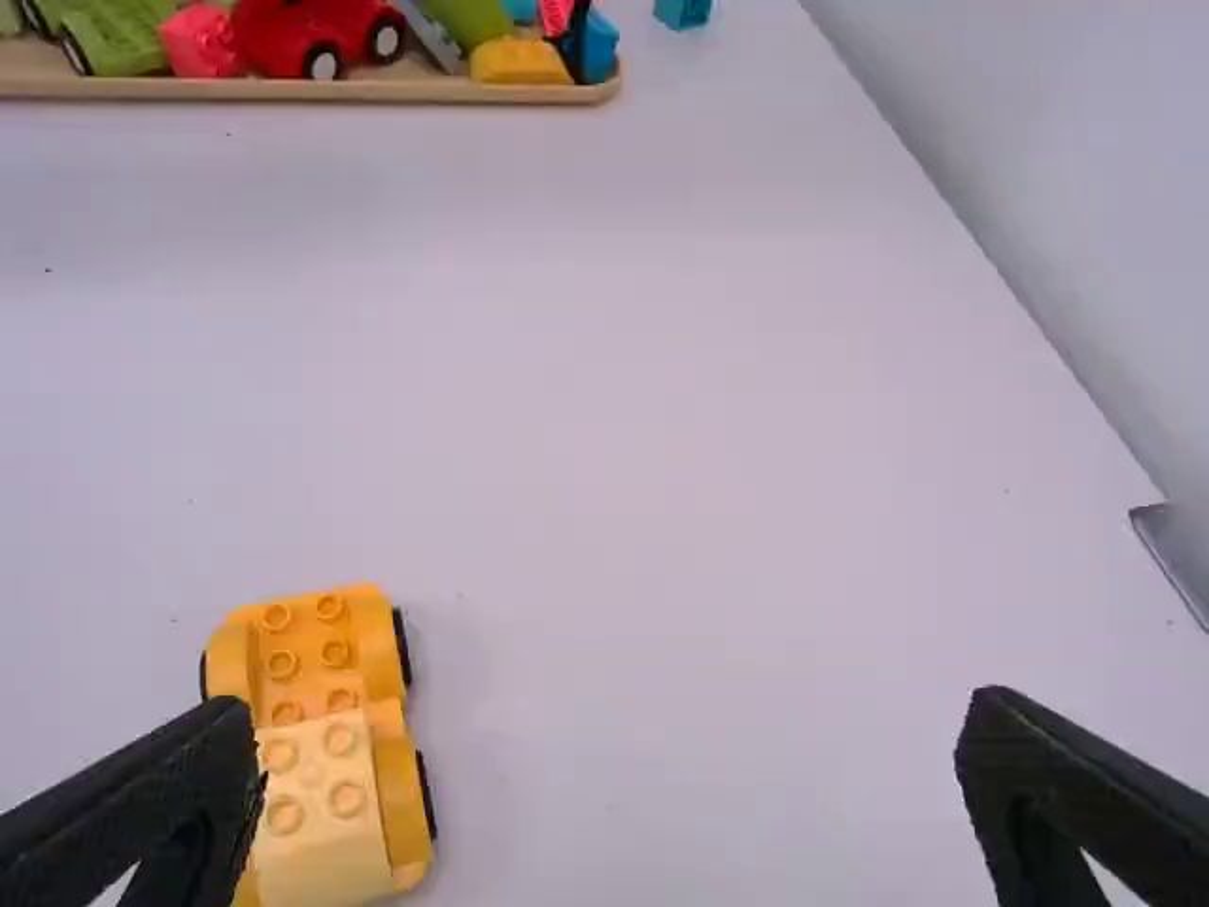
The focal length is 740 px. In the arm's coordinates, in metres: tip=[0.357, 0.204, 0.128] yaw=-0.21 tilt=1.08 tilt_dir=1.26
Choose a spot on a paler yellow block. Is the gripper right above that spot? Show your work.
Paler yellow block: at (318, 813)
Spot straight below the gripper: (518, 883)
Offset right in the picture ≈ -0.057 m
Offset up in the picture ≈ 0.012 m
Picture right, in the arm's axes = (cos(yaw), sin(yaw)) = (cos(-0.21), sin(-0.21)) = (0.978, -0.208)
Picture up, in the arm's axes = (-sin(yaw), cos(yaw)) = (0.208, 0.978)
Move = offset right × picture right + offset up × picture up = -0.057 × (0.978, -0.208) + 0.012 × (0.208, 0.978) = (-0.053, 0.024) m
Target = tip + move = (0.357, 0.204) + (-0.053, 0.024) = (0.304, 0.228) m
Length of the move = √((-0.053)² + 0.024²) = 0.058 m
Lined up (within 0.02 m)? 0.058 ≥ 0.02, so no
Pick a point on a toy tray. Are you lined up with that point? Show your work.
Toy tray: at (284, 89)
Spot straight below the gripper: (518, 883)
Offset right in the picture ≈ -0.158 m
Offset up in the picture ≈ 0.385 m
Picture right, in the arm's axes = (cos(yaw), sin(yaw)) = (cos(-0.21), sin(-0.21)) = (0.978, -0.208)
Picture up, in the arm's axes = (-sin(yaw), cos(yaw)) = (0.208, 0.978)
Move = offset right × picture right + offset up × picture up = -0.158 × (0.978, -0.208) + 0.385 × (0.208, 0.978) = (-0.074, 0.409) m
Target = tip + move = (0.357, 0.204) + (-0.074, 0.409) = (0.283, 0.613) m
Length of the move = √((-0.074)² + 0.409²) = 0.416 m
Lined up (within 0.02 m)? 0.416 ≥ 0.02, so no
